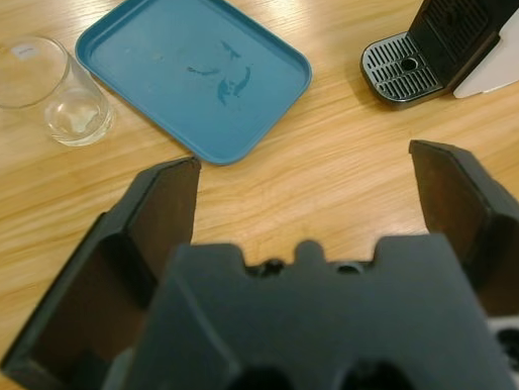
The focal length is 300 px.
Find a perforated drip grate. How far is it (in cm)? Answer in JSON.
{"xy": [396, 69], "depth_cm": 34.0}
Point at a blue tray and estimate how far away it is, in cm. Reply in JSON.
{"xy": [207, 74], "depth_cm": 34.6}
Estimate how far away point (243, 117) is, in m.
0.33
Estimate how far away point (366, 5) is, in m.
0.40
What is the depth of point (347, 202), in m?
0.32
